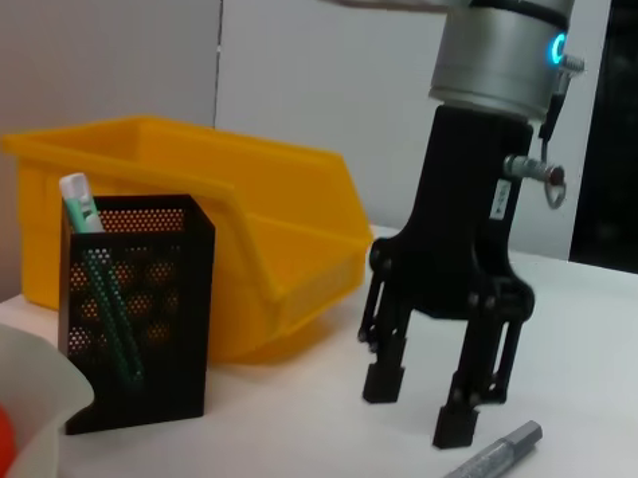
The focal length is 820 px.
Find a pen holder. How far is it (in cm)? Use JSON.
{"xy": [134, 310], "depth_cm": 42.7}
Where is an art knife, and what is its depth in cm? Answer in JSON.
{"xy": [494, 454], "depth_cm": 43.0}
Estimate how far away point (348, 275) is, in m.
0.584
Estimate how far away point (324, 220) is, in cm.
61.2
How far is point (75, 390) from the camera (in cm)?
36.2
